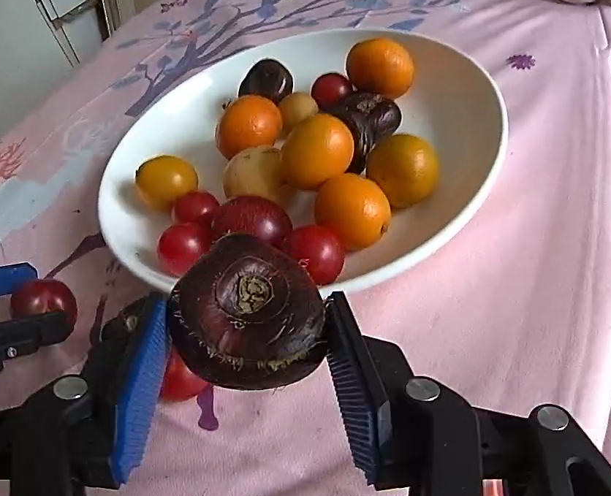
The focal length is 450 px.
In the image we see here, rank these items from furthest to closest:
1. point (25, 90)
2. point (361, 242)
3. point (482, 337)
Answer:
point (25, 90), point (361, 242), point (482, 337)

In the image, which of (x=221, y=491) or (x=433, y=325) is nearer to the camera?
(x=221, y=491)

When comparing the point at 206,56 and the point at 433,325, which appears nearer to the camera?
the point at 433,325

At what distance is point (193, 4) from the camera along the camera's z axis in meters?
0.61

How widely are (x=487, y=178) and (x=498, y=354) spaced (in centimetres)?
7.9

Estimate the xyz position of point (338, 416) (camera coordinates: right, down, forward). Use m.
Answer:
(0.015, 0.071, 0.180)

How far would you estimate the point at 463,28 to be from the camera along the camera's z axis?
1.206ft

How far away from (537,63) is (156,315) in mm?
339

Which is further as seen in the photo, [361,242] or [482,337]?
[361,242]

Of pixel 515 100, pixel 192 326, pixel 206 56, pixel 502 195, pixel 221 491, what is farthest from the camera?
pixel 206 56

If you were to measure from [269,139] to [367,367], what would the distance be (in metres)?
0.20

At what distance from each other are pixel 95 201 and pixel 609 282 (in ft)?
1.14

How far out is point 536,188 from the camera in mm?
229

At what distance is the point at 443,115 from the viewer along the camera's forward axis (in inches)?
10.65

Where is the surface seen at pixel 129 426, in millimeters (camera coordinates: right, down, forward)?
(-31, 34, 74)

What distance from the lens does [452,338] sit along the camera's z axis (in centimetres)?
19.0

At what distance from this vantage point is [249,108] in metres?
0.26

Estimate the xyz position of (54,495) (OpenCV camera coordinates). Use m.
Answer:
(-0.033, 0.036, 0.049)

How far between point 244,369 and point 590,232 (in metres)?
0.19

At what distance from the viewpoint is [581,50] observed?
0.30 meters

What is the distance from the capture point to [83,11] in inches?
52.40

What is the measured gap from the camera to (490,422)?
0.255 feet

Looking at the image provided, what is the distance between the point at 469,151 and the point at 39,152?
1.330 feet
